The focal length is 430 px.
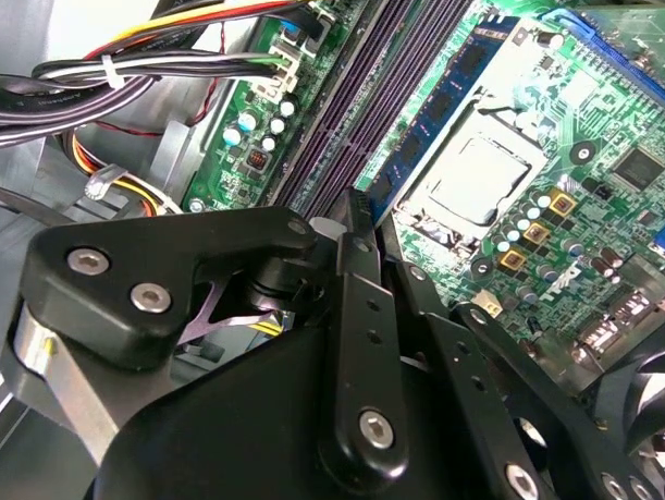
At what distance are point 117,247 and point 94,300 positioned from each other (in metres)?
0.014

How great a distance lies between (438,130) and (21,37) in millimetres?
193

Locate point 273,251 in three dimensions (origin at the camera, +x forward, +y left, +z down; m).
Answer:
(0.105, 0.014, 0.000)

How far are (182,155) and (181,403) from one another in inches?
6.75

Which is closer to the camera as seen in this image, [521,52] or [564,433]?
[564,433]

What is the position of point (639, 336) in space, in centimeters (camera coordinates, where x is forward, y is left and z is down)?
(20.4, -14.6, 4.1)

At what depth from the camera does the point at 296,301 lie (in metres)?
0.110

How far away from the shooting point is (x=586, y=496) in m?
0.077

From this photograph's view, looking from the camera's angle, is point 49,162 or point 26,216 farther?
point 49,162

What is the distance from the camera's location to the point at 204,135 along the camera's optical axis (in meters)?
0.207

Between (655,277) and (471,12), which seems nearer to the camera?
(471,12)

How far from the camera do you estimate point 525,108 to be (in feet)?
0.636

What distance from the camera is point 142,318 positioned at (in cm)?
6.7

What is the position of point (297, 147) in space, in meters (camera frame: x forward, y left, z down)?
(0.186, 0.015, -0.044)

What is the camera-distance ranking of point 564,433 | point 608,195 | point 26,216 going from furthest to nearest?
1. point 608,195
2. point 26,216
3. point 564,433

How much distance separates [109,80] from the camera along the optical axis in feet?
0.439

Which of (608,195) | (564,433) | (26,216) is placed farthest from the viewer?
(608,195)

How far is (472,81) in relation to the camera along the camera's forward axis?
0.130 m

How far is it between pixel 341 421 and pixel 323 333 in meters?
0.028

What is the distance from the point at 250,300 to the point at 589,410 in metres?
0.185

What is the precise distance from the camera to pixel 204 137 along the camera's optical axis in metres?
0.207

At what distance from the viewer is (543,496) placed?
0.214 feet

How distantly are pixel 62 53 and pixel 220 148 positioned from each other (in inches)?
3.36
